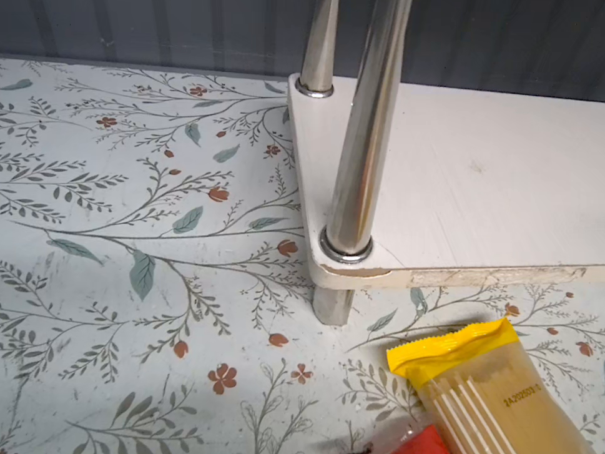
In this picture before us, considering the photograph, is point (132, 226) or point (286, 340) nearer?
point (286, 340)

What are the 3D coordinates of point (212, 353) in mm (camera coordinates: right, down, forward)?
(-52, 72, 254)

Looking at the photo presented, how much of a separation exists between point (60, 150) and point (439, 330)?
32.1cm

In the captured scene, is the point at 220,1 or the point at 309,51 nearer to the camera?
the point at 309,51

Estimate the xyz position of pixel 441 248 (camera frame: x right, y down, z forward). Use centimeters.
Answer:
(8.2, 1.3, 23.8)

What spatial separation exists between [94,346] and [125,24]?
0.35 m

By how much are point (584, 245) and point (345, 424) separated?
0.18 metres

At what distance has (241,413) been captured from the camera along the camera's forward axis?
0.755 ft

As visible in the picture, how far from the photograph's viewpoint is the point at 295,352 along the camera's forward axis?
25.8cm

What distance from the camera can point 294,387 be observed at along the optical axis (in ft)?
0.80

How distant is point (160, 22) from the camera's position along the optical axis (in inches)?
19.18

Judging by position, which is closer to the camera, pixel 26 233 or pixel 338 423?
pixel 338 423

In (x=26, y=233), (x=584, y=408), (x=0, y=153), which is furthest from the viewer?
(x=0, y=153)

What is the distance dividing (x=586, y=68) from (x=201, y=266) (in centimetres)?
57.3

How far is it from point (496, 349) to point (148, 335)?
0.691 feet

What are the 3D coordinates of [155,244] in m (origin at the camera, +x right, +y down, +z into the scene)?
(-0.100, 0.013, 0.308)

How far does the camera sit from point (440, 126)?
1.086 ft

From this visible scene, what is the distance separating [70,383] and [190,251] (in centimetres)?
10.5

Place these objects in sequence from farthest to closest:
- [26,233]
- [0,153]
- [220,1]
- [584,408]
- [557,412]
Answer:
[220,1], [0,153], [26,233], [584,408], [557,412]

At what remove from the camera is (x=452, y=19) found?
503mm

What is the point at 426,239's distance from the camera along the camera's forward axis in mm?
243

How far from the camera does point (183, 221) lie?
32.5cm

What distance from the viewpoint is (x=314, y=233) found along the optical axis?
237 mm
